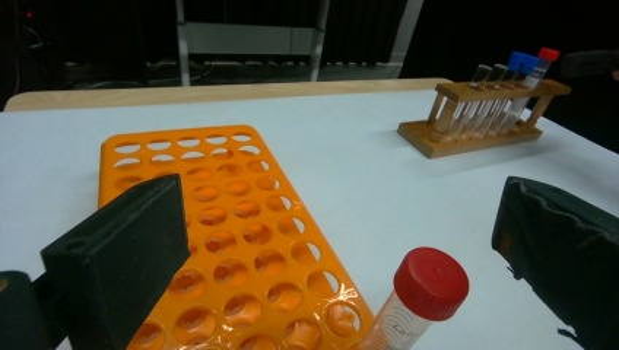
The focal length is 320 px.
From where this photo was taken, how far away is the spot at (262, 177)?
About 239 mm.
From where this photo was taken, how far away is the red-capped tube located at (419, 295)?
About 93 mm.
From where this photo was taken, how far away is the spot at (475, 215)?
About 322 mm.
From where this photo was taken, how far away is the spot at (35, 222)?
About 233 mm.
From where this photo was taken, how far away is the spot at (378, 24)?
About 2466 mm.
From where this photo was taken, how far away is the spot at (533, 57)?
About 396 mm.
